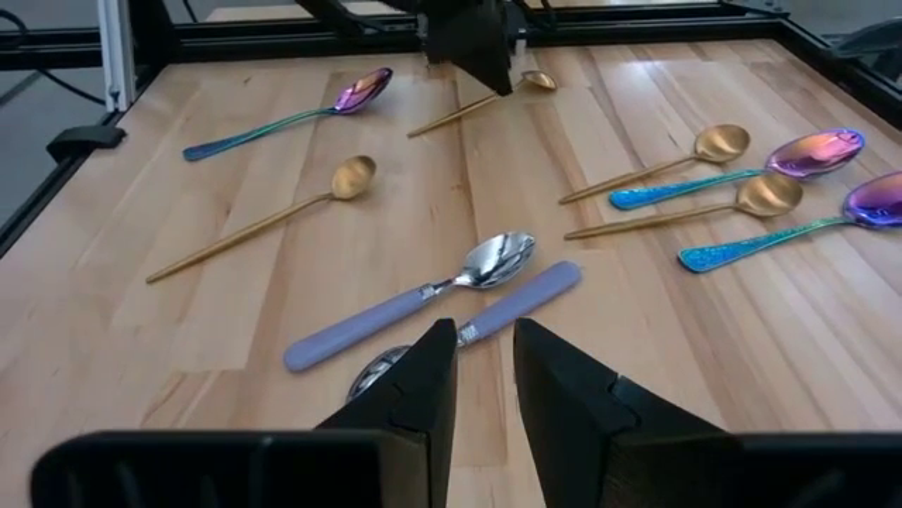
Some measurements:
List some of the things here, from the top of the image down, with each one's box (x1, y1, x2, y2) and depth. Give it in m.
iridescent blue handled spoon: [183, 68, 393, 161]; 0.443 m
gold spoon: [407, 71, 558, 138]; 0.469 m
gold spoon: [558, 124, 751, 205]; 0.378 m
iridescent blue handled spoon: [609, 128, 865, 210]; 0.347 m
gold spoon: [147, 155, 376, 284]; 0.352 m
iridescent blue handled spoon: [678, 172, 902, 272]; 0.317 m
gold spoon: [564, 174, 803, 240]; 0.330 m
purple handled spoon: [283, 231, 536, 373]; 0.287 m
purple handled spoon: [347, 261, 582, 402]; 0.291 m

